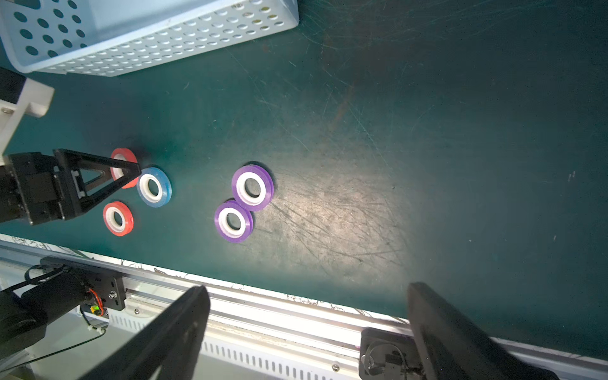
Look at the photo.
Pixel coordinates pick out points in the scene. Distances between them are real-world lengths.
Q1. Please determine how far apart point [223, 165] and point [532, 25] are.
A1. approx 32.0 centimetres

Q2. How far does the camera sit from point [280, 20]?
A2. 19.1 centimetres, roughly.

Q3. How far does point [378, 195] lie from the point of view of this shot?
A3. It's 23.1 centimetres away.

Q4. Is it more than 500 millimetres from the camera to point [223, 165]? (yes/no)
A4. No

